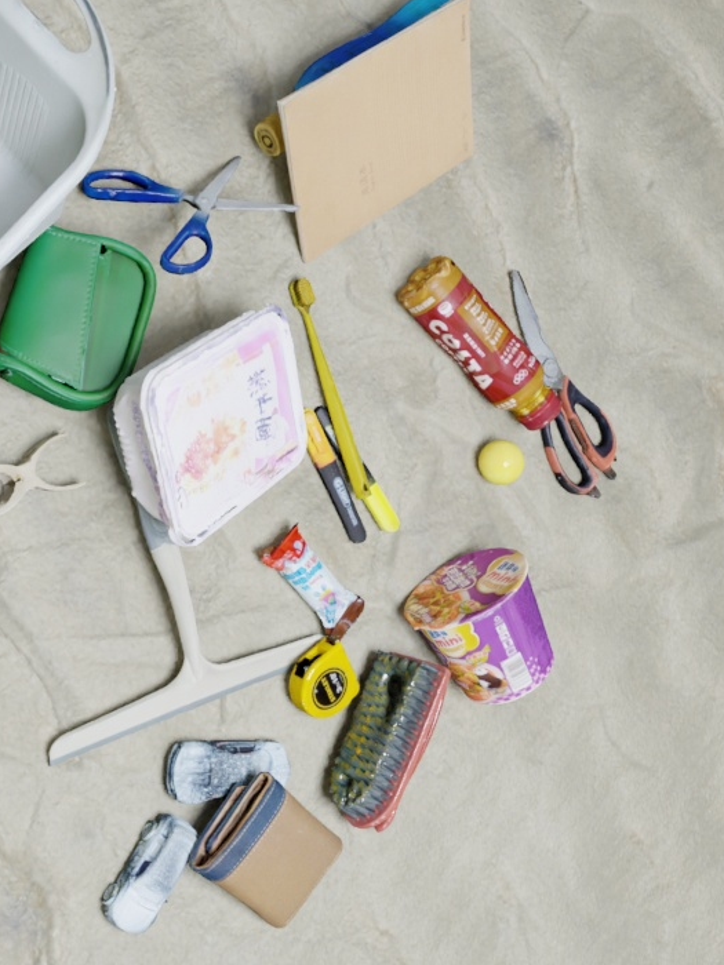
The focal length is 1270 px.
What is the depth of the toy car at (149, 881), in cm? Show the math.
Opposite edges: (182, 819), (117, 928)
Actual size parallel to the image plane ≈ 9.5 cm
Size in pixels = √((182 - 117)² + (928 - 819)²) = 127 px
Depth = focal length × actual size / size in pixels = 1270 × 9.5 / 127 = 95.0 cm
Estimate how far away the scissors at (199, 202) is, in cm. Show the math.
Opposite edges: (80, 183), (295, 210)
Actual size parallel to the image plane ≈ 16.7 cm
Size in pixels = √((295 - 80)² + (210 - 183)²) = 217 px
Depth = focal length × actual size / size in pixels = 1270 × 16.7 / 217 = 97.7 cm
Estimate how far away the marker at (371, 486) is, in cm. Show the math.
Opposite edges: (319, 406), (393, 532)
Actual size parallel to the image plane ≈ 12.3 cm
Size in pixels = √((393 - 319)² + (532 - 406)²) = 146 px
Depth = focal length × actual size / size in pixels = 1270 × 12.3 / 146 = 107.0 cm
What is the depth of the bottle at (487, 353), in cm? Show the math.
Opposite edges: (415, 270), (552, 421)
Actual size parallel to the image plane ≈ 17.8 cm
Size in pixels = √((552 - 415)² + (421 - 270)²) = 204 px
Depth = focal length × actual size / size in pixels = 1270 × 17.8 / 204 = 110.8 cm
